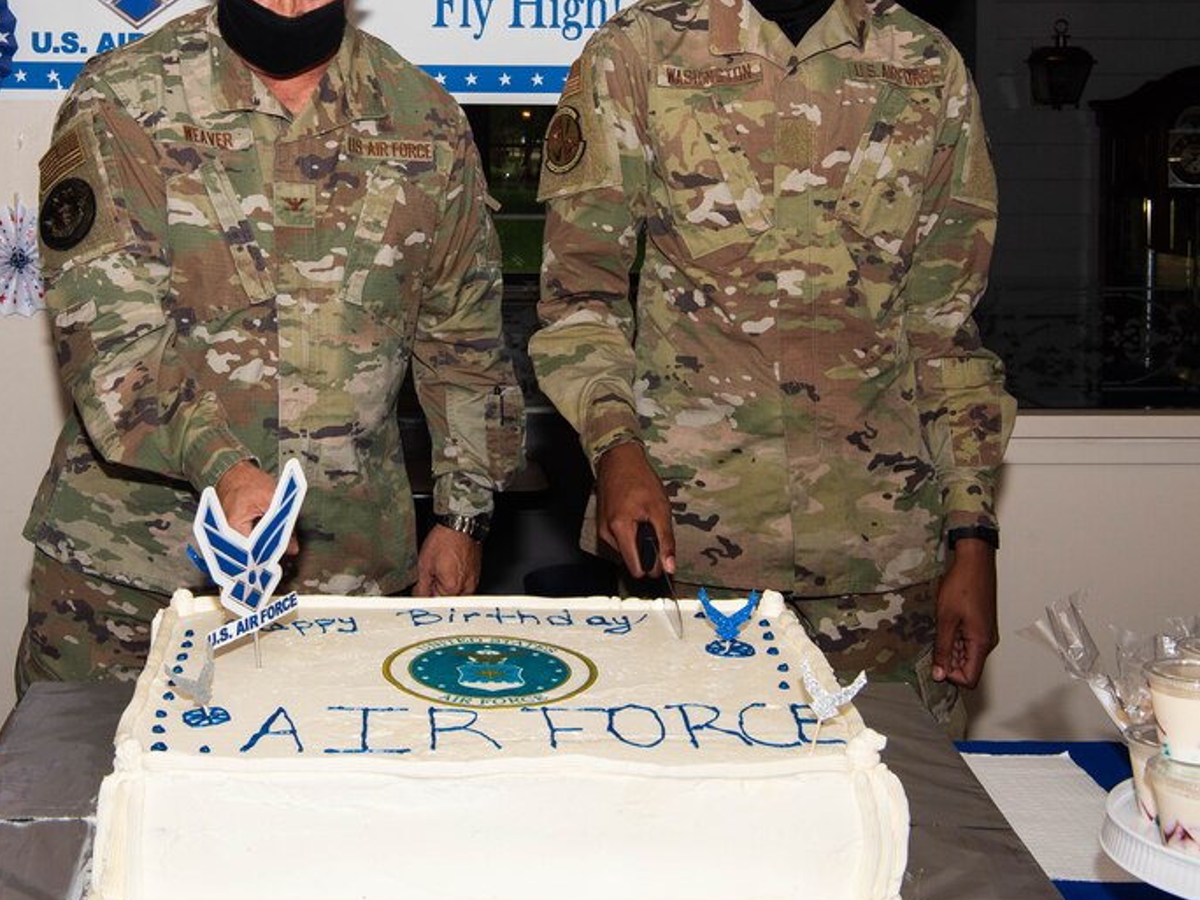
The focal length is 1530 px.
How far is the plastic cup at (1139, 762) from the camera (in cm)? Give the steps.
Edges: (1137, 723), (1153, 820)
Actual size: about 7.9 cm
Apparent size = sqrt((1153 - 1137)^2 + (820 - 723)^2) = 98 px
Distance = focal length * actual size / apparent size = 1530 * 7.9 / 98 = 123.3 cm
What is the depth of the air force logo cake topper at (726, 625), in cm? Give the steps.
Edges: (698, 598), (761, 598)
Actual size: about 6.2 cm
Apparent size = 761 - 698 = 63 px
Distance = focal length * actual size / apparent size = 1530 * 6.2 / 63 = 150.6 cm
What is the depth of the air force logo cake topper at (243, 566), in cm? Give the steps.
Edges: (295, 460), (211, 651)
Actual size: about 19.3 cm
Apparent size = sqrt((295 - 211)^2 + (651 - 460)^2) = 209 px
Distance = focal length * actual size / apparent size = 1530 * 19.3 / 209 = 141.3 cm
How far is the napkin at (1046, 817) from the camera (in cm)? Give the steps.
Edges: (962, 754), (1130, 879)
Actual size: about 20.0 cm
Apparent size = sqrt((1130 - 962)^2 + (879 - 754)^2) = 209 px
Distance = focal length * actual size / apparent size = 1530 * 20.0 / 209 = 146.4 cm
